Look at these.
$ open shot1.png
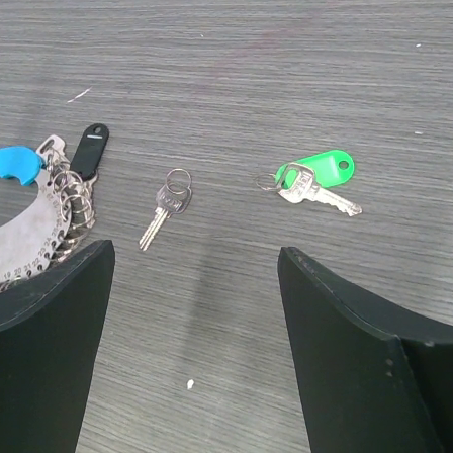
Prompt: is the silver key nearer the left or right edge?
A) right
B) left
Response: A

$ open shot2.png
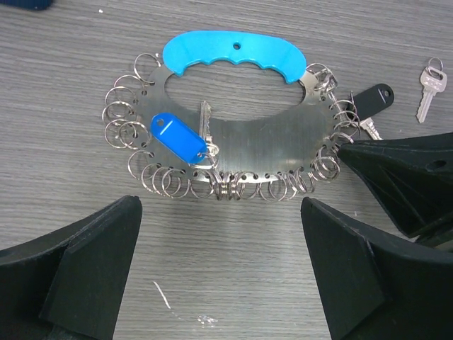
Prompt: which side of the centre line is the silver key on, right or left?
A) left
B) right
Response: B

